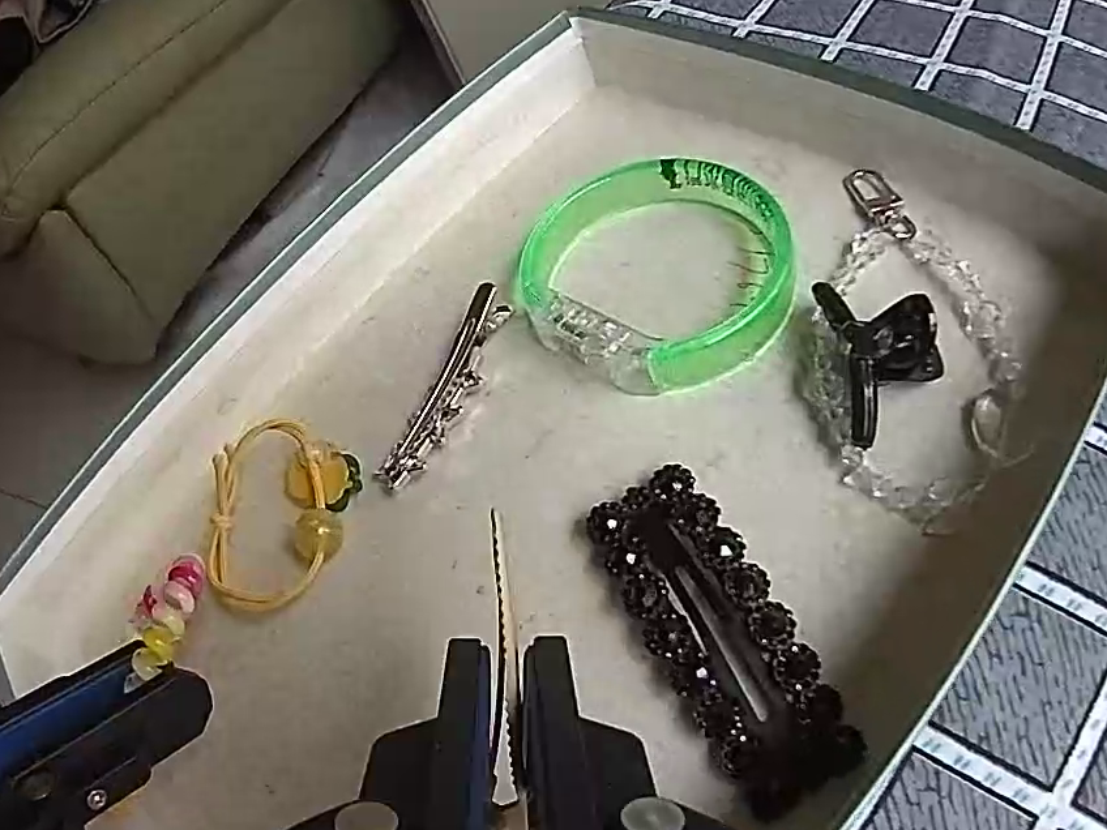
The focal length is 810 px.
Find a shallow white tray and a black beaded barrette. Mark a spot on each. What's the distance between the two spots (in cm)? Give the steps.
Shallow white tray: at (341, 329), depth ≈ 25.8 cm
Black beaded barrette: at (689, 582), depth ≈ 16.8 cm
Difference across the image ≈ 11.6 cm
Depth difference = 25.8 - 16.8 = 9.0 cm
Distance = √(difference across the image² + depth difference²) = √(11.6² + 9.0²) = 14.7 cm
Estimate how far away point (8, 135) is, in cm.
67.1
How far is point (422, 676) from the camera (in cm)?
18.7
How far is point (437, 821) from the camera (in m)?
0.08
